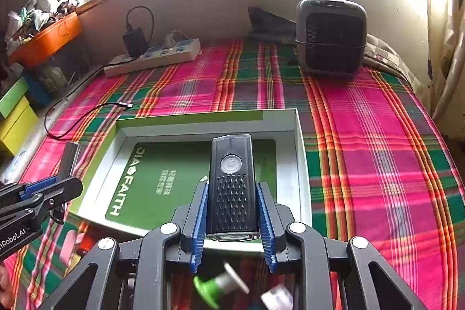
<question>From this vantage point, how far off is the green spool? Measure in metres.</question>
<answer>I'd say 0.126 m.</answer>
<question>Determine the physical width of the black flashlight. Measure in metres.</question>
<answer>Best guess: 0.025 m.</answer>
